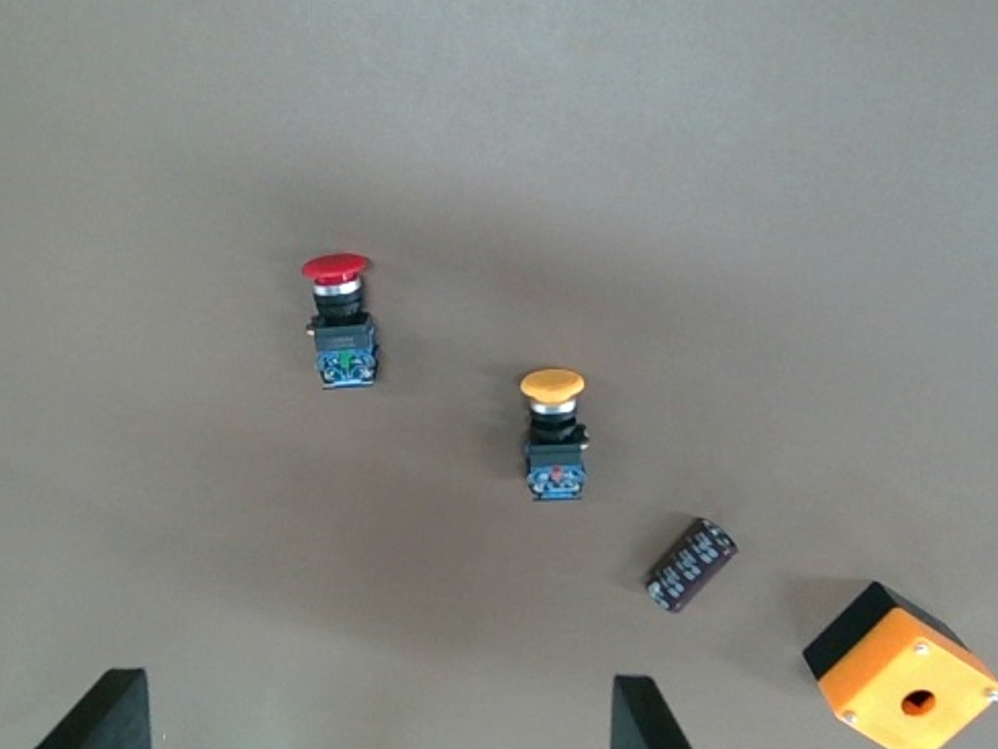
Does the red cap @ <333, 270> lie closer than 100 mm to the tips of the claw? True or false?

False.

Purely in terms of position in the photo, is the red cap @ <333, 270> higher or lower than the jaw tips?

Higher.

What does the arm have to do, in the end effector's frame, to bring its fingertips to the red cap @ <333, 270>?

Left by 48 mm, then up by 104 mm, then forward by 311 mm.

